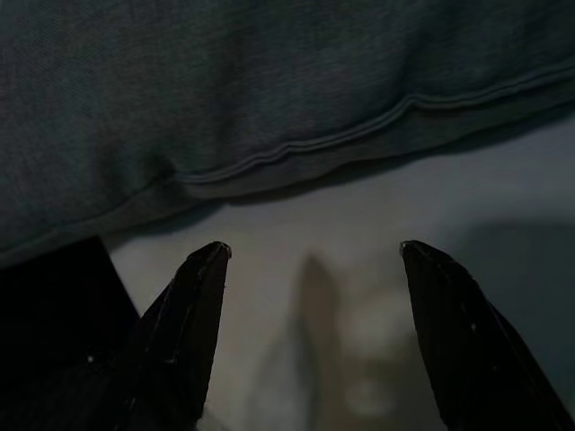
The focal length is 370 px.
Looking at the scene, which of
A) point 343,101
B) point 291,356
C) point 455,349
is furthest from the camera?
point 291,356

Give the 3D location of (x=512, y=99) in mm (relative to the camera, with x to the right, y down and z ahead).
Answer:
(76, -39, 124)

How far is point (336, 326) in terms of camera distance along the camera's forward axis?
16.6cm

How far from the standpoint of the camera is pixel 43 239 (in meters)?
0.169

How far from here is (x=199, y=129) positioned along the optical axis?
13.5 centimetres

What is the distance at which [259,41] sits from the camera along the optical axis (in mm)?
116

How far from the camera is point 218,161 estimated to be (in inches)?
5.75

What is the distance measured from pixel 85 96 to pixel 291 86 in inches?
3.08

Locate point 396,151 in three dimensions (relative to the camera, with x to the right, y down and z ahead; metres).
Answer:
(0.045, -0.026, 0.155)

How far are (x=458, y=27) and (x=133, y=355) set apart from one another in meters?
0.120

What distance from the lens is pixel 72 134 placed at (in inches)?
5.52

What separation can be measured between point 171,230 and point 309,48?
12.8cm

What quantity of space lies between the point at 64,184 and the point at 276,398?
5.15 inches

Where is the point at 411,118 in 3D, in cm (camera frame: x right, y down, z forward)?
(4.4, -3.4, 13.2)

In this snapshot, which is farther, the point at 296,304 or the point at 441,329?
the point at 296,304

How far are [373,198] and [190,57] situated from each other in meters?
0.094

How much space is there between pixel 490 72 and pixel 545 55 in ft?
0.051

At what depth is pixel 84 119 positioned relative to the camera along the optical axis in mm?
137

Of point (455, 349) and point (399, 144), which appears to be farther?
point (399, 144)

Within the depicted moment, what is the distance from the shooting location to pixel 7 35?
0.142 m

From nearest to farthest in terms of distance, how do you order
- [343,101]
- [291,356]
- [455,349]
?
[455,349], [343,101], [291,356]

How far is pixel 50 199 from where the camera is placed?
15.1 cm
